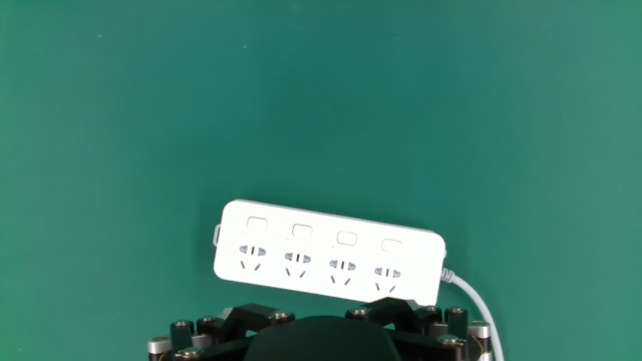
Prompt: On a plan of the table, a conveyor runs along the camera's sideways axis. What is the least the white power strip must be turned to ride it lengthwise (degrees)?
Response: 9

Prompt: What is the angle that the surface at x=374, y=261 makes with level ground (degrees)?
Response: 1

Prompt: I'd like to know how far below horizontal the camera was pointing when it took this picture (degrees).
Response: 89

